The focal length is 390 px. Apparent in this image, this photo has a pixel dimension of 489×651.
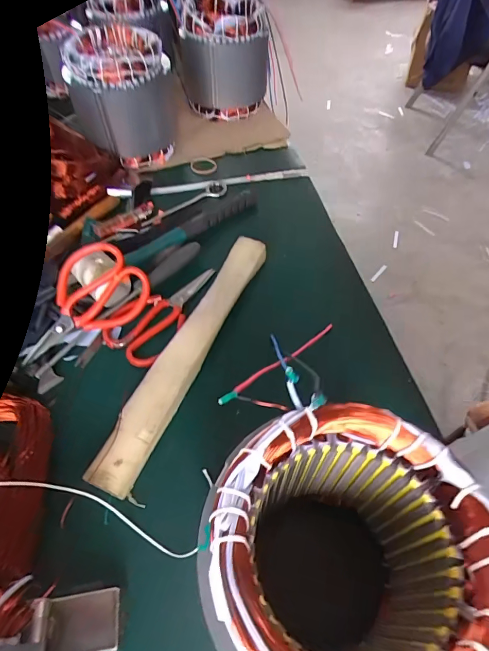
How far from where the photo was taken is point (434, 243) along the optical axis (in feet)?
5.23

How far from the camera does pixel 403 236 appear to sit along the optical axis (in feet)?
5.33

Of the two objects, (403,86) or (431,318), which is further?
(403,86)

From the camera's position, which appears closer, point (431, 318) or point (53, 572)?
point (53, 572)

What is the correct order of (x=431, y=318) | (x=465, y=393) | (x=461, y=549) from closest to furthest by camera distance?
(x=461, y=549), (x=465, y=393), (x=431, y=318)

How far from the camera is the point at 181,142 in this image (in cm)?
69.6

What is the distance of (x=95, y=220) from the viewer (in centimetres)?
55.3

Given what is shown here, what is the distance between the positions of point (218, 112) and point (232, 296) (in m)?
0.44

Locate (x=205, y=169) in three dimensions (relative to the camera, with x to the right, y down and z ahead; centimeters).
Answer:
(-6.5, -26.0, 65.3)

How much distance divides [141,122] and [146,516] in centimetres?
55.0

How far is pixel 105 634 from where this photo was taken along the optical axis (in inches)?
11.07

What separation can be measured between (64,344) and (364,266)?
4.185 ft

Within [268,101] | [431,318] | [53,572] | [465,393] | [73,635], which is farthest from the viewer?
[431,318]

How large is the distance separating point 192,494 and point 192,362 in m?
0.13

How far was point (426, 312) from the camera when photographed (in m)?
1.51

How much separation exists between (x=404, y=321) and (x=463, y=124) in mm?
1420

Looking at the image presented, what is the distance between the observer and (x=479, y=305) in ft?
5.02

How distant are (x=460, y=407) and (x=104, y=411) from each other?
3.641 feet

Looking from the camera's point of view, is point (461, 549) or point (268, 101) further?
point (268, 101)

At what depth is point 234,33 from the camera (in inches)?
24.63

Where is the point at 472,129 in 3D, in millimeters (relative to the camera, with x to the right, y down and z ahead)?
(1250, -1075, 2151)

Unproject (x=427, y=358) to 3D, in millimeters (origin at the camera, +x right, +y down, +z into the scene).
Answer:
(587, 105, 1258)

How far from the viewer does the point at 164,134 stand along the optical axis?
0.64 meters
